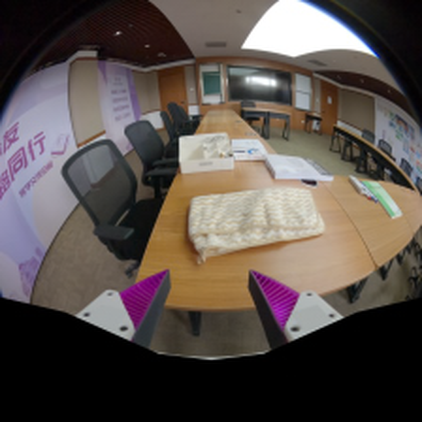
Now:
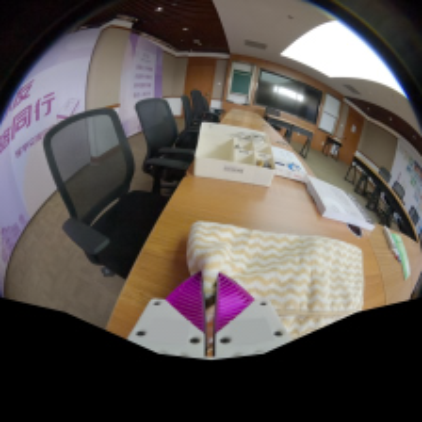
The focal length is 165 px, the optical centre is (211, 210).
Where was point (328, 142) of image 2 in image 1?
[308, 119]
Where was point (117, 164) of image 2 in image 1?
[123, 181]
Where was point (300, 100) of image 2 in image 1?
[274, 85]
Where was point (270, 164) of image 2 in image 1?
[231, 154]
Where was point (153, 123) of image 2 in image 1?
[141, 141]
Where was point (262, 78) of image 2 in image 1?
[231, 73]
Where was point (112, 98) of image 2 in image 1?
[97, 127]
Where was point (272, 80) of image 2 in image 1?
[241, 73]
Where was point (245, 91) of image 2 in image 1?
[218, 90]
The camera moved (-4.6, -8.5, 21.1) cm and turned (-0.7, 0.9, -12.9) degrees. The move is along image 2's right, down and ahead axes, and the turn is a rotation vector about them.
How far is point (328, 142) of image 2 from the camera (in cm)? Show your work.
Same point in image 1: (308, 119)
Lens distortion: too large to triangulate
Depth: about 445.9 cm
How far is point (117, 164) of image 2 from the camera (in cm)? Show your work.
Same point in image 1: (123, 181)
Lens distortion: too large to triangulate
Depth: about 72.2 cm
